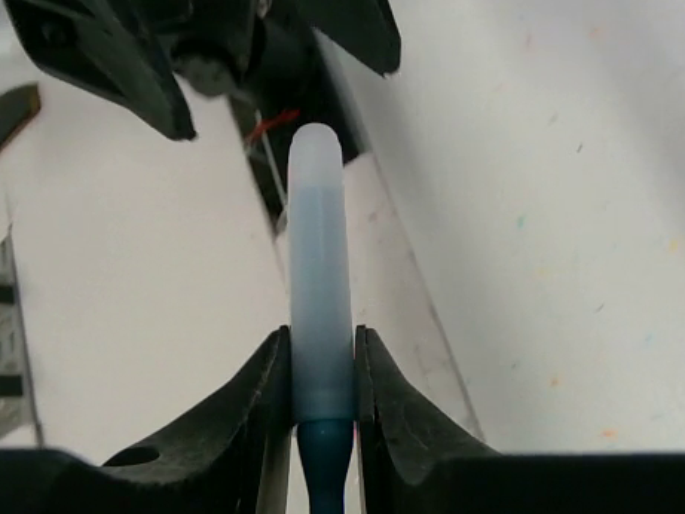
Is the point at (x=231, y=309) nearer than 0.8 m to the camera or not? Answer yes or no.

yes

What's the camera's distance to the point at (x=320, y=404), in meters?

It's roughly 0.119 m from the lens.

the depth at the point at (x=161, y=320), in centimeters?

Around 55.3 cm.

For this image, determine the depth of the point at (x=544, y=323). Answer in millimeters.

The camera is 345 mm from the point at (x=544, y=323).

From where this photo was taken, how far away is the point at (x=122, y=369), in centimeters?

I'd say 57.8 cm.

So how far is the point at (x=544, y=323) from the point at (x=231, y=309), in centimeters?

Straight line: 26.4 cm.

